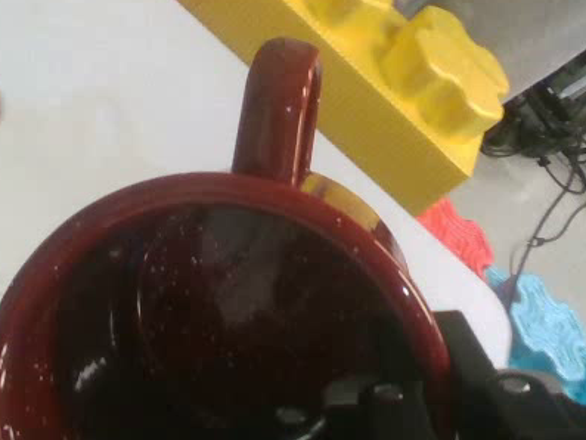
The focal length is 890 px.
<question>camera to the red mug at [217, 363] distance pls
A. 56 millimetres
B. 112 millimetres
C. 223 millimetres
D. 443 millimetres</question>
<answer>C.</answer>
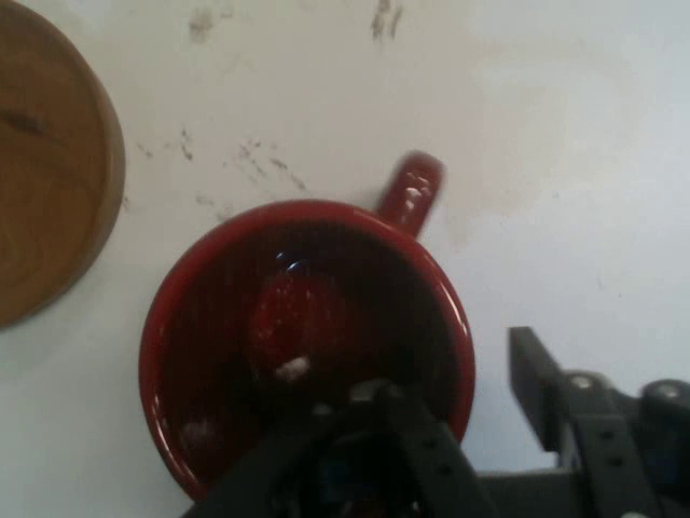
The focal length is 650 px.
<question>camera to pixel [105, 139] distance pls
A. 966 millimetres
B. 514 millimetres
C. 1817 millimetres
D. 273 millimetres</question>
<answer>D.</answer>
